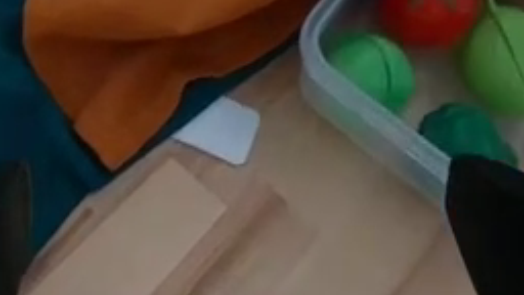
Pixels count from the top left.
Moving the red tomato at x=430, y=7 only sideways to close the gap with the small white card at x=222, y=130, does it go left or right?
left
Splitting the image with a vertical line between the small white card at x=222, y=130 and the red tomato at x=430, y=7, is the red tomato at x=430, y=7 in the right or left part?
right
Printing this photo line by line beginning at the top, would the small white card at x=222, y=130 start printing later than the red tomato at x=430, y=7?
yes
